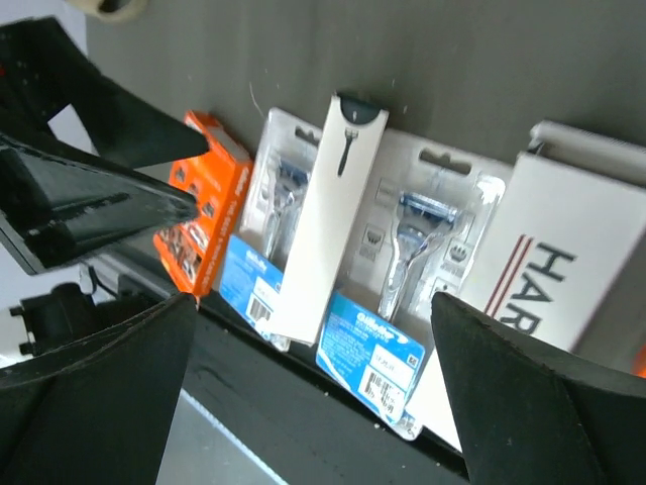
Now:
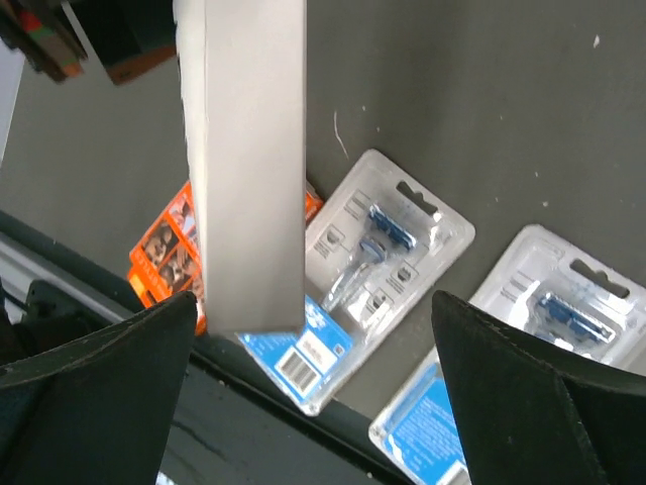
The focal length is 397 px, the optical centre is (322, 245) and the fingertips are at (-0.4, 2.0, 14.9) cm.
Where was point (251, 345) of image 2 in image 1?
[229, 298]
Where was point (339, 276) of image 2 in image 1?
[270, 223]
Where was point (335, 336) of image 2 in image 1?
[275, 277]
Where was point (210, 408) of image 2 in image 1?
[224, 353]
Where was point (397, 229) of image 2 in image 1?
[298, 171]
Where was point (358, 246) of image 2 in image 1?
[274, 194]
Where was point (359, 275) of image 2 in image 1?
[283, 219]
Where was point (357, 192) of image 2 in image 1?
[271, 148]
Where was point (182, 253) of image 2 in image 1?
[176, 232]
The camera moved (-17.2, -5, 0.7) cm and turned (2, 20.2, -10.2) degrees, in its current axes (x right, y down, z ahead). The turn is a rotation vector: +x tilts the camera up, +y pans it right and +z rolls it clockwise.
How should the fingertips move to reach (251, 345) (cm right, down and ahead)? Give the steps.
In image 1: (229, 298)
Lens distortion: small
Without the rotation = (229, 298) rotated by (-2, -20.2, 10.2) degrees = (49, 288)
Disparity in x = 49 - 251 = -202 px
Pixels from centre = 49 - 322 = -273 px
Depth = (focal length * move right - pixels from centre * move ahead) / disparity = (397 * (-17.2) - (-273) * 0.7) / (-202) = (-6828.4 - (-191.1)) / (-202) = -6637.3 / (-202) = 32.9 cm
Right of the camera = (x - centre x) * depth / focal length = (251 - 322) * 32.9 / 397 = -5.9 cm
Down from the camera = (y - centre y) * depth / focal length = (345 - 245) * 32.9 / 397 = 8.3 cm
Offset = (right, down, depth) - fingertips = (-5.9, 8.3, 32.9) - (-0.4, 2.0, 14.9) = (-5.5, 6.3, 18.0) cm
Between the fingers? no
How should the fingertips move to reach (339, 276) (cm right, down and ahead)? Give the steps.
In image 1: (270, 223)
Lens distortion: small
Without the rotation = (270, 223) rotated by (-2, -20.2, 10.2) degrees = (119, 212)
Disparity in x = 119 - 339 = -220 px
Pixels from centre = 119 - 322 = -203 px
Depth = (focal length * move right - pixels from centre * move ahead) / disparity = (397 * (-17.2) - (-203) * 0.7) / (-220) = (-6828.4 - (-142.1)) / (-220) = -6686.3 / (-220) = 30.4 cm
Right of the camera = (x - centre x) * depth / focal length = (339 - 322) * 30.4 / 397 = 1.3 cm
Down from the camera = (y - centre y) * depth / focal length = (276 - 245) * 30.4 / 397 = 2.4 cm
Offset = (right, down, depth) - fingertips = (1.3, 2.4, 30.4) - (-0.4, 2.0, 14.9) = (1.7, 0.4, 15.5) cm
Between the fingers? no
